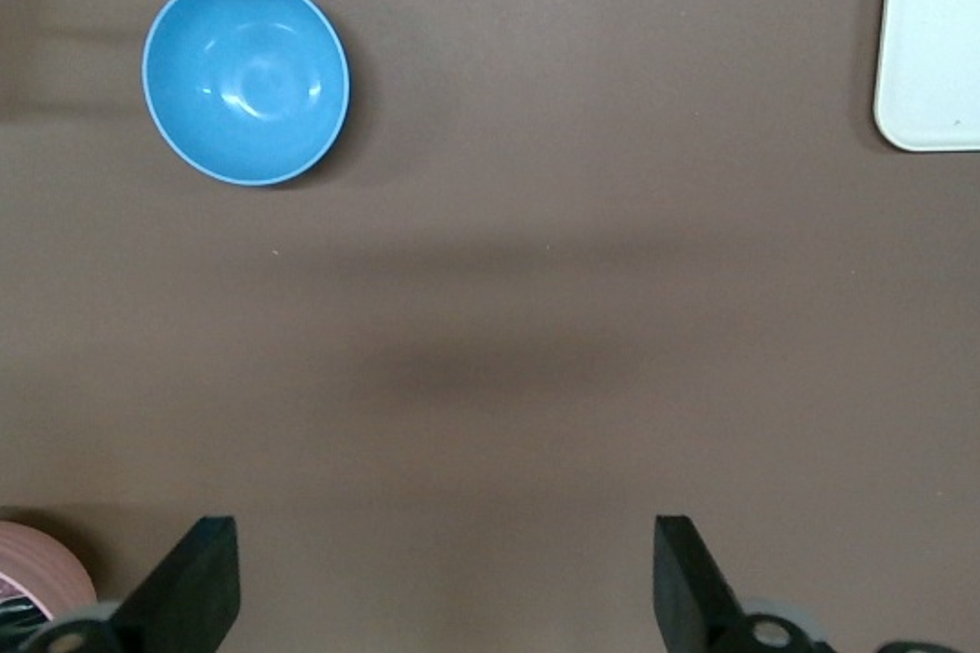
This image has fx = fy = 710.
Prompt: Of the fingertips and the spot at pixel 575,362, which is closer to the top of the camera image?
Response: The spot at pixel 575,362 is closer to the top edge than the fingertips.

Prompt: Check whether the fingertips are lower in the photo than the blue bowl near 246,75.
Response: Yes.

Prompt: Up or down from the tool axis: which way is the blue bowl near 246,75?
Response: The gripper should go up.

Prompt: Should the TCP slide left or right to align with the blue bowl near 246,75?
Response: The blue bowl near 246,75? left.

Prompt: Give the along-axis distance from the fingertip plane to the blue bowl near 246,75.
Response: 34.7 centimeters forward.

